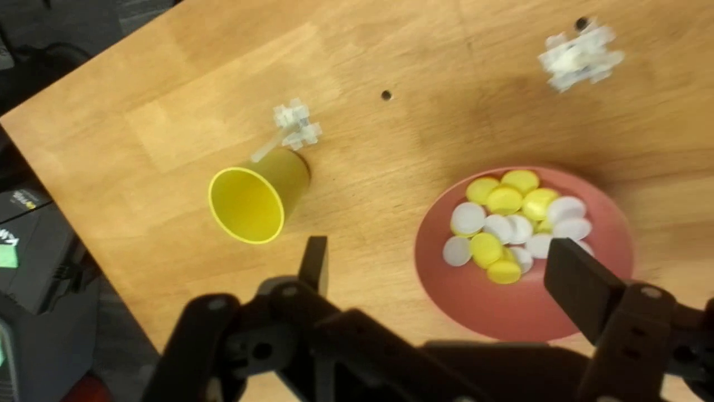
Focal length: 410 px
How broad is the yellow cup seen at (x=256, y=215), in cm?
9.8 cm
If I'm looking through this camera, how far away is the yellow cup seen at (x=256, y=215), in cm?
41.4 cm
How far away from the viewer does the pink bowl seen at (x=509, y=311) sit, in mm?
382 mm
